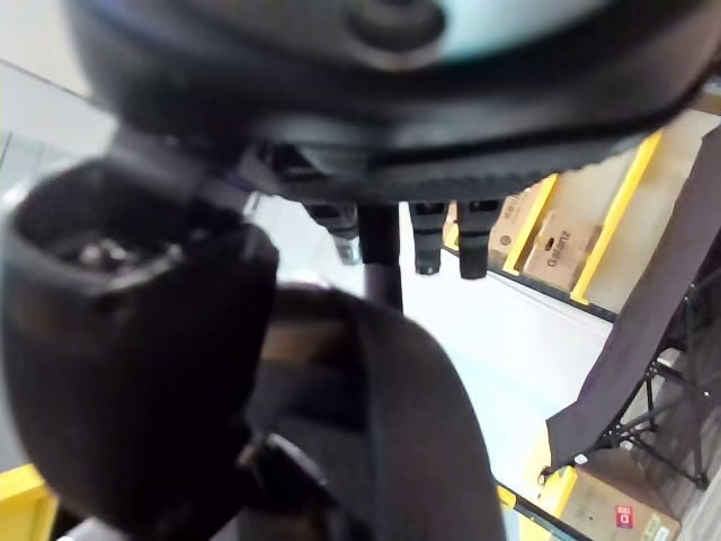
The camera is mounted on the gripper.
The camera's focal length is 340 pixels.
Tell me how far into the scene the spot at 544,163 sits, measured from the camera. 5.8 centimetres
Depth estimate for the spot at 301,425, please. 6.4 centimetres
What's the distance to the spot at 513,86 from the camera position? 4.5 centimetres
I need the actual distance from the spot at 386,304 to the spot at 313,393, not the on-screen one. 4.7 centimetres
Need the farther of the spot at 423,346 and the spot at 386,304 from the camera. The spot at 386,304
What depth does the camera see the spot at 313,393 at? 6.6 centimetres
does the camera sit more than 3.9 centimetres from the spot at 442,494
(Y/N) Y
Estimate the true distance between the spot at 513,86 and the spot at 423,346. 5.1 centimetres
